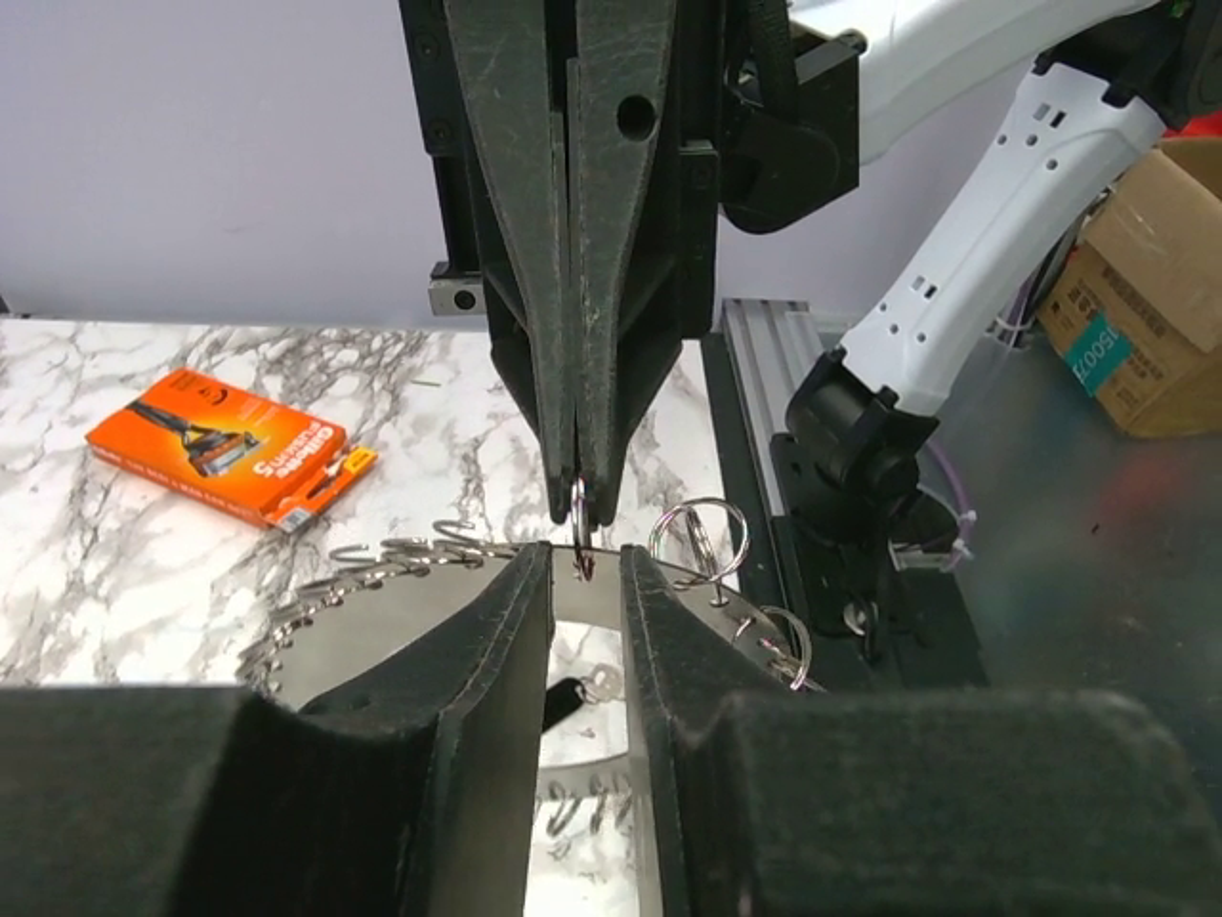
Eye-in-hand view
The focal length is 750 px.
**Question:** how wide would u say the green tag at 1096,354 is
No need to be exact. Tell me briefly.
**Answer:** That'd be about 5 centimetres.

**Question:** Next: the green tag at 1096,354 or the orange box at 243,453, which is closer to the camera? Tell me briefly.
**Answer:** The orange box, it seems.

